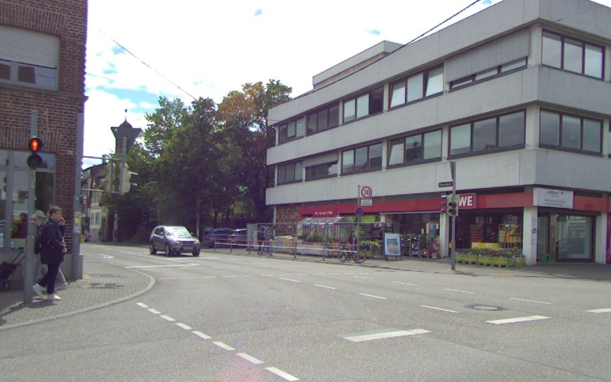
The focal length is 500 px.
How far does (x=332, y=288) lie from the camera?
1178 centimetres

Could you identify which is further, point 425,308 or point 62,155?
point 62,155

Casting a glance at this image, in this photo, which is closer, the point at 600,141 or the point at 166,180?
the point at 600,141

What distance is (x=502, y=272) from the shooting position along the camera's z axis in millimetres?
19239

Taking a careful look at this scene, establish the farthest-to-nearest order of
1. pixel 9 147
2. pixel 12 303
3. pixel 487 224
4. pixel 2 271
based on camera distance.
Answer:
pixel 487 224
pixel 9 147
pixel 2 271
pixel 12 303

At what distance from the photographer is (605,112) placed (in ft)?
90.0

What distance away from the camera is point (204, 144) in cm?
4711

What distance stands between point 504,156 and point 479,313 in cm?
1767

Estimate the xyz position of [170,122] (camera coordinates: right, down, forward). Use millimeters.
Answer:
(-14452, -7002, 53137)

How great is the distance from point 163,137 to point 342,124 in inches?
1017

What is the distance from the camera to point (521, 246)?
80.3 ft

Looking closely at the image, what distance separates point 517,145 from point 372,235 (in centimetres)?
870

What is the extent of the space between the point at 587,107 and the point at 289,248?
1763 centimetres

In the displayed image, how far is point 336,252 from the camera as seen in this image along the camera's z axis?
26.2m

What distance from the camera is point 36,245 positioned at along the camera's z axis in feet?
29.5

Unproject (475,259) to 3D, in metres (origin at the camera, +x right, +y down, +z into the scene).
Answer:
(8.13, 3.23, 25.01)

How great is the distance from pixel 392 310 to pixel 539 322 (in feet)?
7.39

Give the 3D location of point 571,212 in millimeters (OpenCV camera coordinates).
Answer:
(14810, 1217, 29676)

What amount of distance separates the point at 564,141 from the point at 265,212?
30.6 metres

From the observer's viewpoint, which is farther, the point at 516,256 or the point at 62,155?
the point at 516,256

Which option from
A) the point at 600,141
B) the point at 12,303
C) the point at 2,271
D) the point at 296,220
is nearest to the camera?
the point at 12,303

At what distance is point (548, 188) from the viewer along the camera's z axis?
80.4 feet

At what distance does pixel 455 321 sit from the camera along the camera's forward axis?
8.04m
